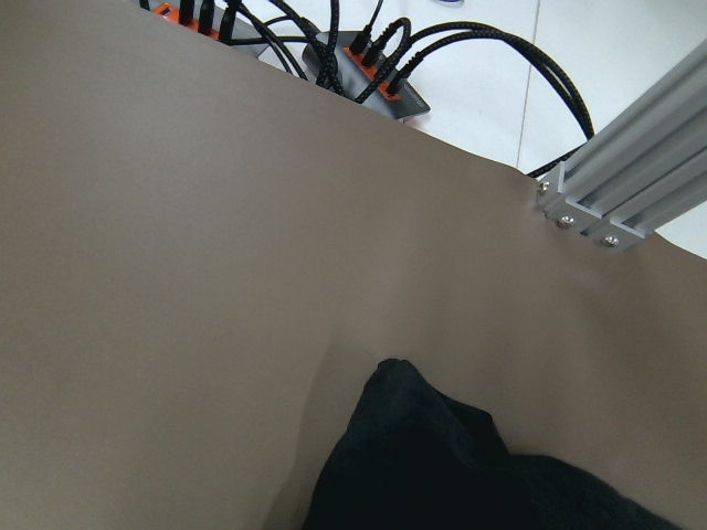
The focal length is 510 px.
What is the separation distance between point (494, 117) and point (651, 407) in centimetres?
28.7

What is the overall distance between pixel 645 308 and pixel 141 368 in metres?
0.31

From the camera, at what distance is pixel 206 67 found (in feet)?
1.01

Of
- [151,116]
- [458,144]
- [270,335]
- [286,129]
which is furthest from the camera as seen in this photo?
[458,144]

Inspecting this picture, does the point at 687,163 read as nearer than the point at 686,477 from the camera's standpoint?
Yes

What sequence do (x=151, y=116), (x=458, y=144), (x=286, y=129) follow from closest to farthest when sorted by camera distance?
(x=151, y=116)
(x=286, y=129)
(x=458, y=144)

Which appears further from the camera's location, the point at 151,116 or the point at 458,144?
the point at 458,144

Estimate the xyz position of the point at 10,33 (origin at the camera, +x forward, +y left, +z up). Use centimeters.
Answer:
(27.7, 18.7, 12.8)

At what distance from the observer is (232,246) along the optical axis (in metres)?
0.27

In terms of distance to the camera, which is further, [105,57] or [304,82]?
[304,82]

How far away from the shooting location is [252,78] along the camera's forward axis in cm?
31.6

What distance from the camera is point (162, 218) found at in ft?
0.87

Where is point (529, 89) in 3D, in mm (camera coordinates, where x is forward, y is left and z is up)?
(517, -177, 179)

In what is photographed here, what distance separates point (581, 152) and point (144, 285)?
0.26m

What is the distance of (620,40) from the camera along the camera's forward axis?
60.5cm

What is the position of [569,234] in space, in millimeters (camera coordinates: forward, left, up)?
(342, -143, 22)

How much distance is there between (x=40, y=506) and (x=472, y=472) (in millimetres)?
184

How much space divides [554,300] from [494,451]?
4.15 inches

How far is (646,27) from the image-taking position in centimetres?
63.9

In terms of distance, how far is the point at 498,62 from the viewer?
1.700ft

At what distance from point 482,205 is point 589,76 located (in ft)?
1.07

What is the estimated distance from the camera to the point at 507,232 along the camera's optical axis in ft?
1.08

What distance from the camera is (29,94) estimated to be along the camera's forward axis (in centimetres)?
26.7
